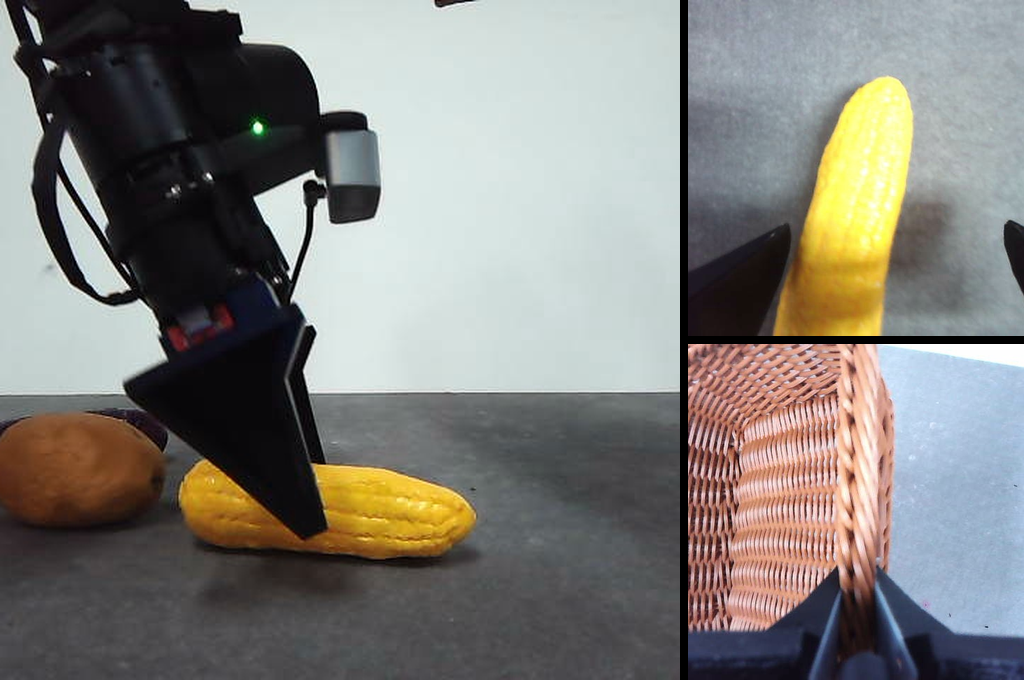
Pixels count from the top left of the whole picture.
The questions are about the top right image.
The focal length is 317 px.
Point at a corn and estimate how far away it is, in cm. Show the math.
Pixel: (859, 217)
Edge pixels: (811, 202), (898, 217)
Span in the image = sqrt((898 - 811)**2 + (217 - 202)**2) = 88 px
Physical span ~ 3.7 cm
Depth = focal length * physical span / span in the image = 317 * 3.7 / 88 = 13.3 cm
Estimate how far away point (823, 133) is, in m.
0.167
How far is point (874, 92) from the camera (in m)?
0.144
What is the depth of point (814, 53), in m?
0.171
